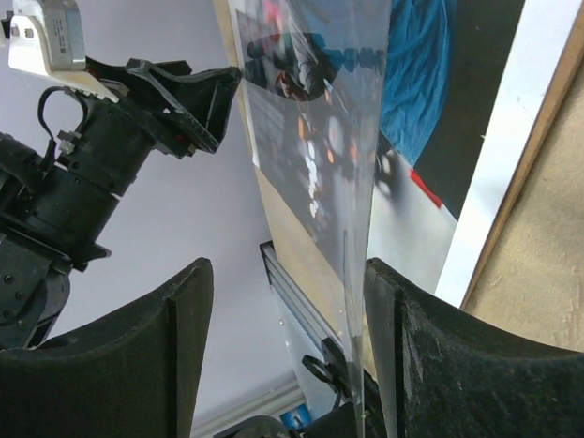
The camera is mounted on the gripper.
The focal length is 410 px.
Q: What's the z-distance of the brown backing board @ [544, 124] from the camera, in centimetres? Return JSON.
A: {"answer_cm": 12.0}
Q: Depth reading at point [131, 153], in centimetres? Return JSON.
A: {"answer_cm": 31.2}
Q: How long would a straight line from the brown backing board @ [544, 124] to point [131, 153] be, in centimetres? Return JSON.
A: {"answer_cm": 27.7}
